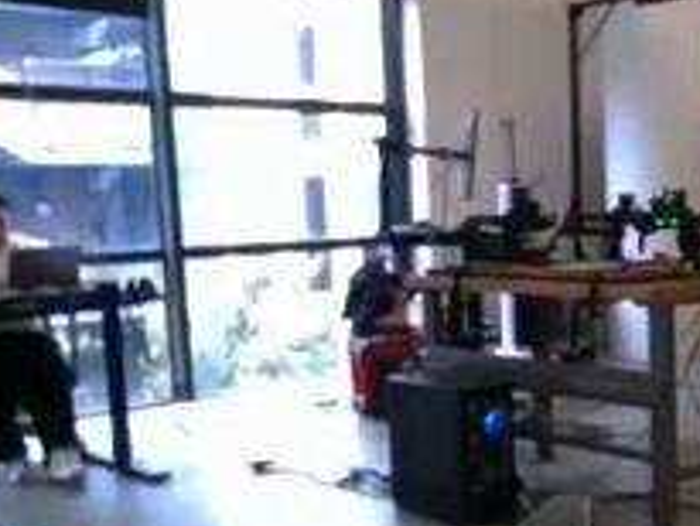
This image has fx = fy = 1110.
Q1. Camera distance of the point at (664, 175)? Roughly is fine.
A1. Around 5.0 metres.

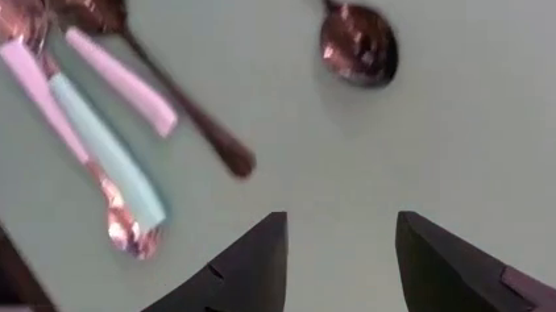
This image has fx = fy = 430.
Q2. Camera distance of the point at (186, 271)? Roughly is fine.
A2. Around 0.3 metres.

